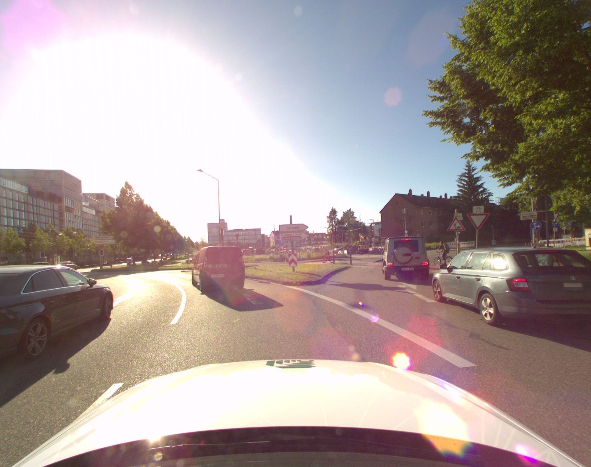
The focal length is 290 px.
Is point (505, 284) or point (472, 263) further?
point (472, 263)

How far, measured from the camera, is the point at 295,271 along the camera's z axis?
16378 millimetres

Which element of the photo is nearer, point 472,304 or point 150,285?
point 472,304

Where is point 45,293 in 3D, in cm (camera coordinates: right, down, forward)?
(-397, 95, 451)

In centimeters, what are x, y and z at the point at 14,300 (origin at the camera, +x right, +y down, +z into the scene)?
(-385, 91, 386)

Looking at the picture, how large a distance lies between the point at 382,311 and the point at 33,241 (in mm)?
84456

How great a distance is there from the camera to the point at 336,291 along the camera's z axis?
10095 millimetres

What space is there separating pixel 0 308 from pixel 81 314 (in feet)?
5.88

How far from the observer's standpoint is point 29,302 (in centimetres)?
409

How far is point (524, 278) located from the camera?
4978 mm

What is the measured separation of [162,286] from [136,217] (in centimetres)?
4198

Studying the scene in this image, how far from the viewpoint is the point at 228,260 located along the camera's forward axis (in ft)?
36.2

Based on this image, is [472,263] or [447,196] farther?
[447,196]

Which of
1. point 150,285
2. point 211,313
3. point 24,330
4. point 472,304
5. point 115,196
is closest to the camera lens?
point 24,330

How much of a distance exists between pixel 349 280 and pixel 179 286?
25.2ft

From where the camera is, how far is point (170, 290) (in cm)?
1139

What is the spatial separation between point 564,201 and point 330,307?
1872 centimetres

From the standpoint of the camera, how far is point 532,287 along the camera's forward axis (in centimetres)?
462

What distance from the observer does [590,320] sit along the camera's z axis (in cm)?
519

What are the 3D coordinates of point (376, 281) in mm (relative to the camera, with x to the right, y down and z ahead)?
(3444, 2044, 12579)

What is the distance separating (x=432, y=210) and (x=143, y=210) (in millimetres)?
61417

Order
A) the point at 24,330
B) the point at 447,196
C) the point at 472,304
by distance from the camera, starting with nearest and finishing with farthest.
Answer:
the point at 24,330
the point at 472,304
the point at 447,196

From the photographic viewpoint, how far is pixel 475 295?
613 centimetres
